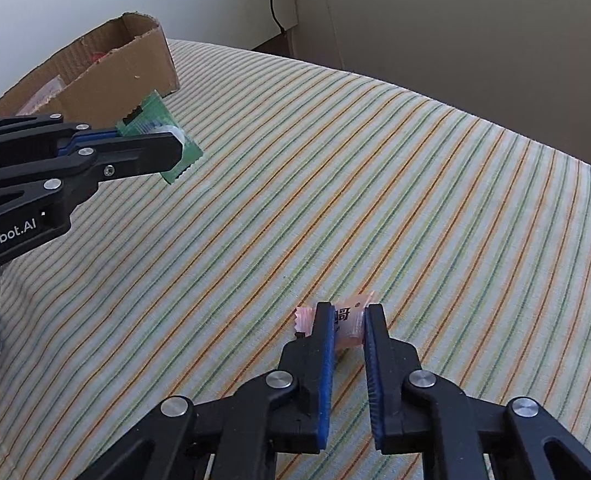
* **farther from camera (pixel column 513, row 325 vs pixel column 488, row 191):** pixel column 488, row 191
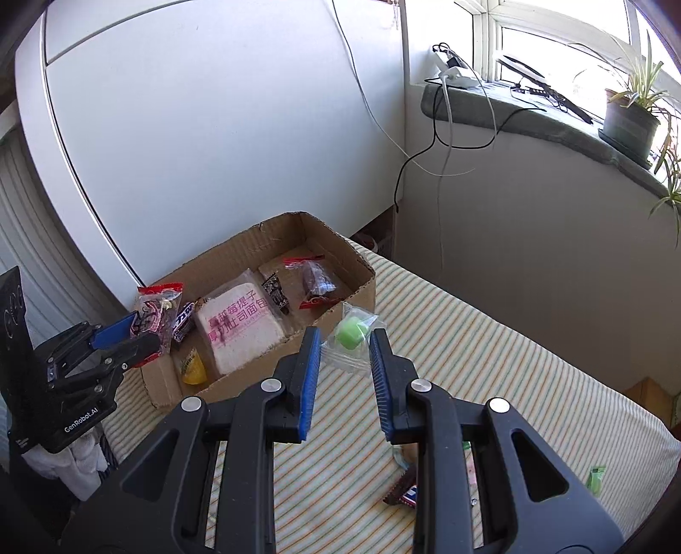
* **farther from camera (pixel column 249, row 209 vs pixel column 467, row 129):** pixel column 467, row 129
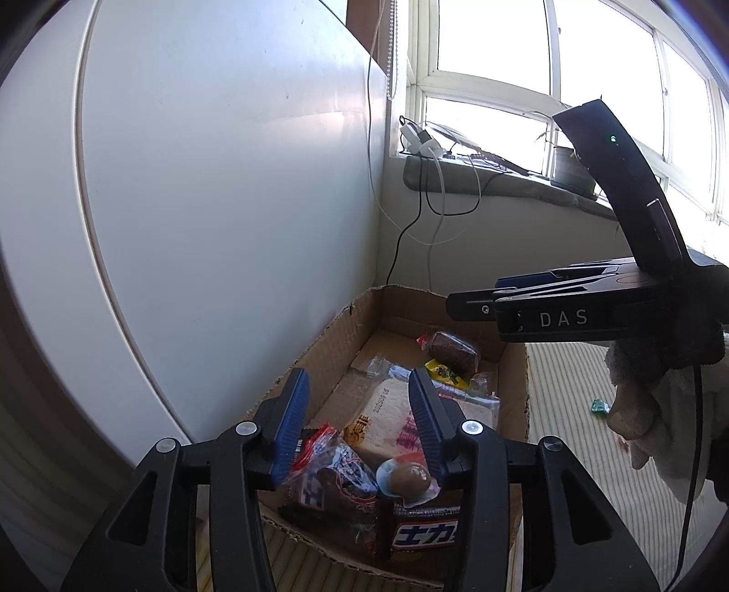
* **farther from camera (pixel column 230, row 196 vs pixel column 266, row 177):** pixel column 266, row 177
